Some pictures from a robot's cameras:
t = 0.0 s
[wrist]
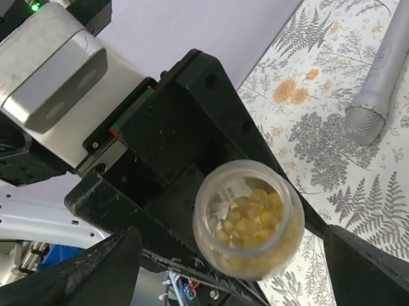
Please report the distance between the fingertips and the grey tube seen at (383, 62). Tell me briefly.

367 mm from the fingertips.

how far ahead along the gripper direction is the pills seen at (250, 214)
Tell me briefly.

Approx. 11 mm.

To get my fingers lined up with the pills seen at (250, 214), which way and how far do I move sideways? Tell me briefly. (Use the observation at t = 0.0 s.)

Roughly 8 mm to the right.

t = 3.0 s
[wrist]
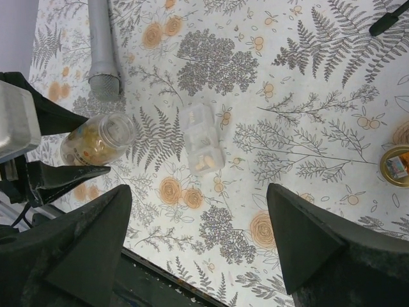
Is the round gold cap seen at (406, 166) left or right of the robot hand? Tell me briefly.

Right for the round gold cap seen at (406, 166).

